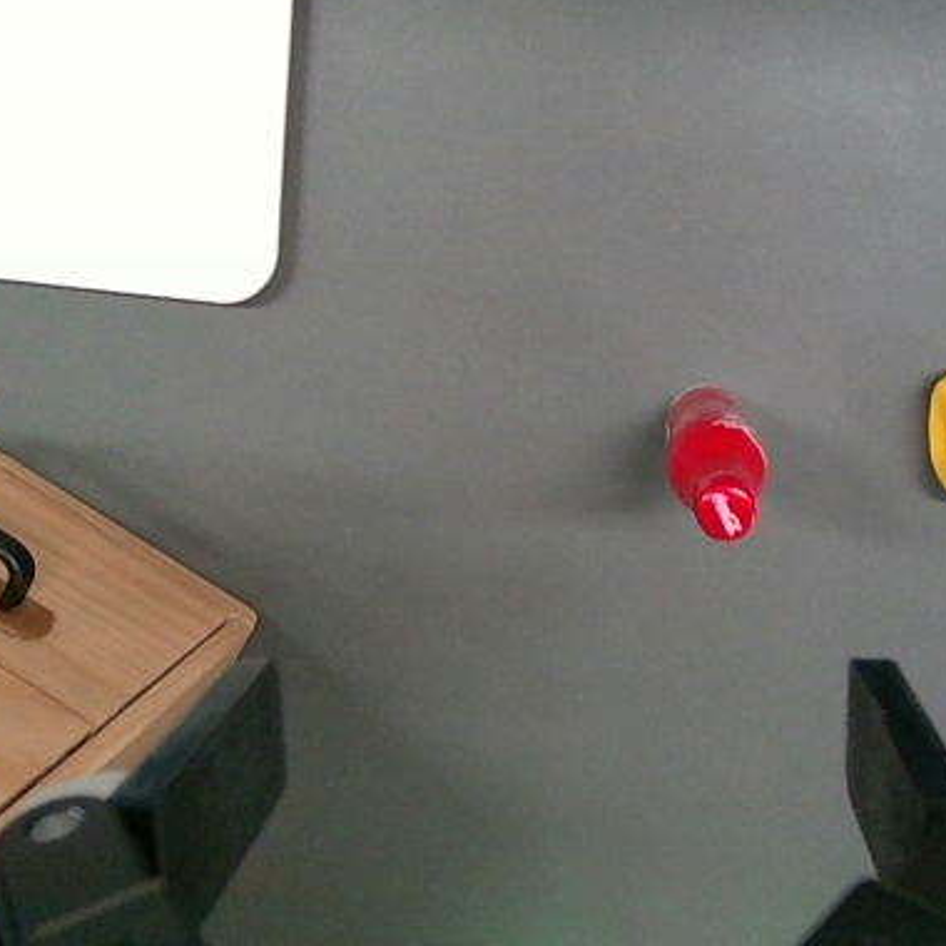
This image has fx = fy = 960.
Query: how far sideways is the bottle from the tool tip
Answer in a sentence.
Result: The arm's lateral step to align the jaws with the bottle is 5.9 cm to the right.
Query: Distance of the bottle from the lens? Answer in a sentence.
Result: Measured from the camera, the bottle is 47.8 cm away.
